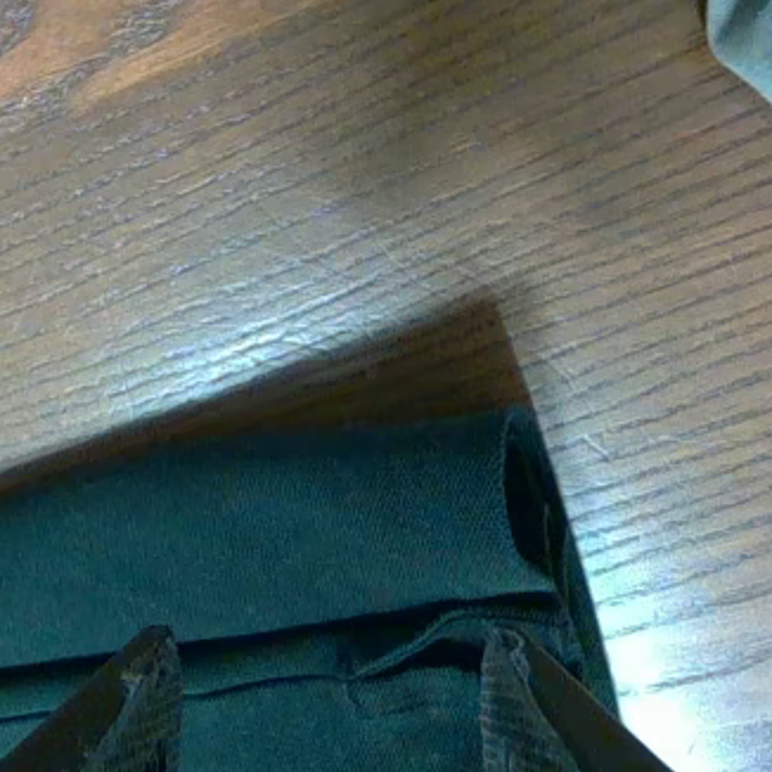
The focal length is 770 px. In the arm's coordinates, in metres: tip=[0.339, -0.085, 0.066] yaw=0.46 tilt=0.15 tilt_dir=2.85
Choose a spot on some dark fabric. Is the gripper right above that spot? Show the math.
Dark fabric: pixel (327, 552)
Where the gripper would land: (366, 477)
Error right in the picture ≈ -0.008 m
Error up in the picture ≈ -0.017 m
Picture right, in the arm's axes = (cos(yaw), sin(yaw)) = (cos(0.46), sin(0.46)) = (0.896, 0.444)
Picture up, in the arm's axes = (-sin(yaw), cos(yaw)) = (-0.444, 0.896)
Move = error right × picture right + error up × picture up = -0.008 × (0.896, 0.444) + (-0.017) × (-0.444, 0.896) = (0.000, -0.019) m
Goal = tip + move = (0.339, -0.085) + (0.000, -0.019) = (0.339, -0.104) m
Distance to move = √(0.000² + (-0.019)²) = 0.019 m
Lined up (within 0.02 m)? 0.019 < 0.02, so yes
